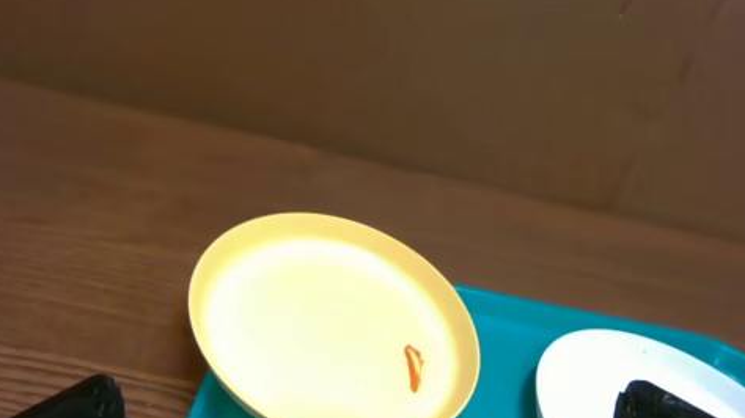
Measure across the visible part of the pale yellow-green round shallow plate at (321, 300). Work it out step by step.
Real span ~ 17.8 cm
Opposite edges: (194, 330), (473, 330)
Apparent span = 473 - 194 = 279 px
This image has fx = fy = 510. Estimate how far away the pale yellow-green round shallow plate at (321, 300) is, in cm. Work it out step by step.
Depth = focal length * real span / apparent span = 510 * 17.8 / 279 = 32.5 cm
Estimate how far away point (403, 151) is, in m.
0.621
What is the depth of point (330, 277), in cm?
36.7
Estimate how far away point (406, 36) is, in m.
0.550
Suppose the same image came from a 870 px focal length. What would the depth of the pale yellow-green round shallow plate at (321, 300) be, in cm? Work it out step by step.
Depth = focal length * real span / apparent span = 870 * 17.8 / 279 = 55.5 cm
